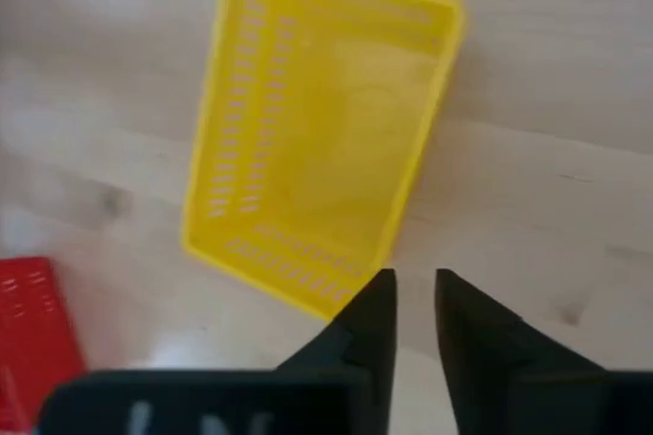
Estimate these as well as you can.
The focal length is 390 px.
Would the hand remain short of the yellow basket at (319, 156) following a 6.1 centimeters forward move along its axis? (yes/no)
Yes

Tell me the sideways distance I'd have to cover to line up with the yellow basket at (319, 156). Answer in centimeters.
left by 4.8

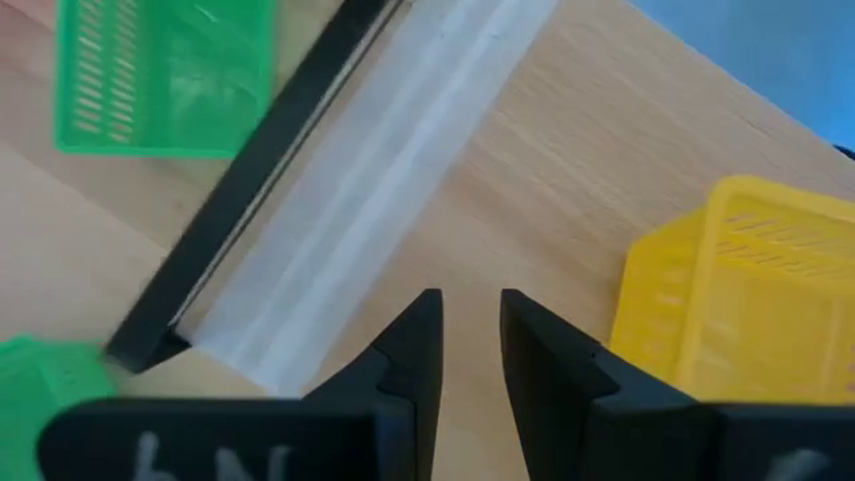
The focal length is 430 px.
Would the hand remain short of the yellow basket at (730, 301) following a 2.6 centimeters forward move along its axis? (yes/no)
Yes

Tell me the sideways distance I'd have to cover to line up with the yellow basket at (730, 301). Answer in centimeters.
right by 10.5

